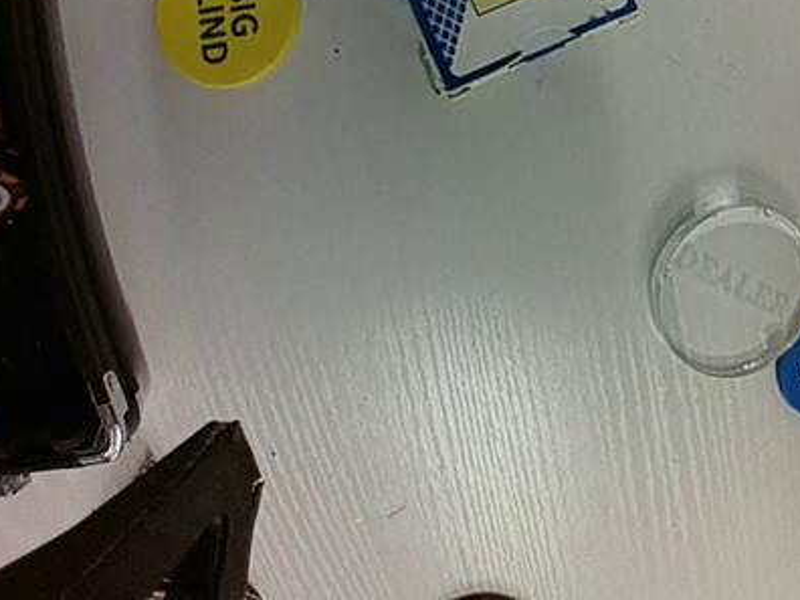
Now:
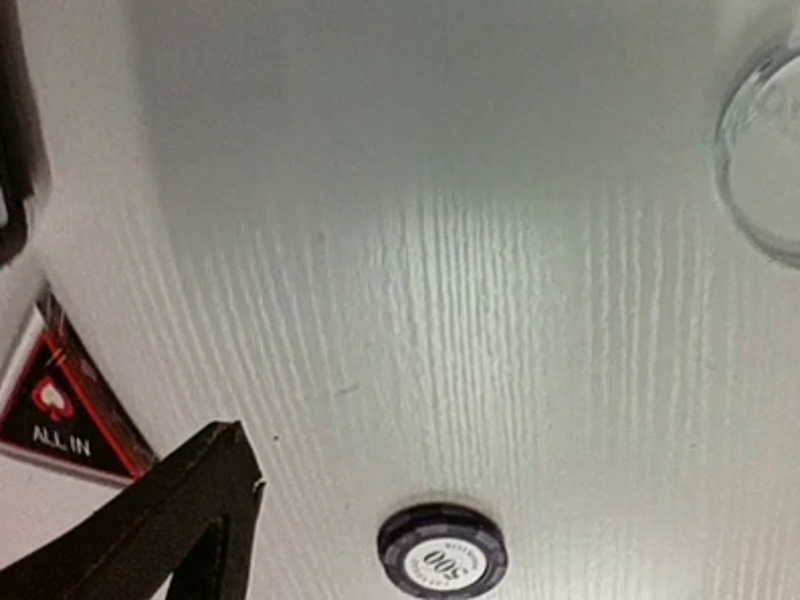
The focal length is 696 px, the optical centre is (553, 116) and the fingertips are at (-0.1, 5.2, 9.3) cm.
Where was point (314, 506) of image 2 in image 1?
out of view
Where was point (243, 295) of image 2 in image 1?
[309, 448]
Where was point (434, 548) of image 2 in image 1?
out of view
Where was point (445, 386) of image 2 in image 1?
[471, 501]
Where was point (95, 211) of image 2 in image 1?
[187, 393]
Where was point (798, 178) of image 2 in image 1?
[718, 310]
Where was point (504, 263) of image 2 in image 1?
[502, 403]
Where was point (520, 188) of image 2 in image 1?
[507, 348]
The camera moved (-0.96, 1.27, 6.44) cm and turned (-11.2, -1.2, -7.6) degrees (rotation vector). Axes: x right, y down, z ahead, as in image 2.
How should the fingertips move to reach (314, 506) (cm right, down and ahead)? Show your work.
Match in image 1: out of view, so can't triangulate
Estimated depth ~ 18.1 cm
Right of the camera ~ -7.3 cm
Down from the camera ~ 11.9 cm
Offset = (right, down, depth) - fingertips = (-7.3, 11.9, 18.1) - (-0.1, 5.2, 9.3) = (-7.2, 6.7, 8.8) cm
If I closed now, would that point be between the fingertips? no
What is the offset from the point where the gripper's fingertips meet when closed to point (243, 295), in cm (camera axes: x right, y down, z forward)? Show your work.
Match in image 1: (309, 448)
Lens distortion: too large to triangulate
Estimated depth ~ 16.6 cm
Right of the camera ~ -8.1 cm
Down from the camera ~ 4.7 cm
Offset = (right, down, depth) - fingertips = (-8.1, 4.7, 16.6) - (-0.1, 5.2, 9.3) = (-8.0, -0.5, 7.3) cm
If I closed now, would that point be between the fingertips? no
